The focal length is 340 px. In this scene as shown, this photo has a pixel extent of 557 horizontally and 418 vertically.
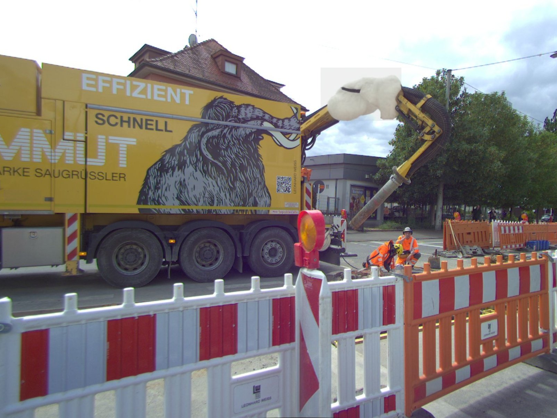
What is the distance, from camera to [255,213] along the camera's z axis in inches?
304

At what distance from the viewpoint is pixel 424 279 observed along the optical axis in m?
7.02

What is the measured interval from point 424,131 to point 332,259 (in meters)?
3.45

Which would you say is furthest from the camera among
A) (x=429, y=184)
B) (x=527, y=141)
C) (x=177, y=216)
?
(x=527, y=141)

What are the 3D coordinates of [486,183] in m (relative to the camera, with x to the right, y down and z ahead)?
(13.32, -1.58, 21.10)

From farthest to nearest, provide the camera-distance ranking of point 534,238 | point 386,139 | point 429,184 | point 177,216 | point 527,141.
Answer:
point 527,141, point 386,139, point 429,184, point 534,238, point 177,216

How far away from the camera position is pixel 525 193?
101ft

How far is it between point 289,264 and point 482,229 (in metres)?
8.84

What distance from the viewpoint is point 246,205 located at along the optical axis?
23.4ft

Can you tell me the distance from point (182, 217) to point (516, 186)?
1046 inches

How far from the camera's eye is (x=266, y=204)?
24.0ft

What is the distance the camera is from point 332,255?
8192mm

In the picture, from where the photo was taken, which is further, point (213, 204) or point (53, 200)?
point (213, 204)

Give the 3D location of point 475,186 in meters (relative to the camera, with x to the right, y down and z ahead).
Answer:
(12.58, -1.36, 21.07)

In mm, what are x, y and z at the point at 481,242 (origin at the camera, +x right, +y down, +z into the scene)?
(7728, 1228, 12485)

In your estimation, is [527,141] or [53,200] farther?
[527,141]

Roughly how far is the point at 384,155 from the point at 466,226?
15.2m

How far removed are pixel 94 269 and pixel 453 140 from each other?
20.8m

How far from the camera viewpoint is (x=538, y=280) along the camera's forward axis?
127 inches

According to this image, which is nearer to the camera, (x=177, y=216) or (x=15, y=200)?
(x=15, y=200)

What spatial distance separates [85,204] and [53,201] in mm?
444

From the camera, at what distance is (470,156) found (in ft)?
66.9

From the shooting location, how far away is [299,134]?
9.72m
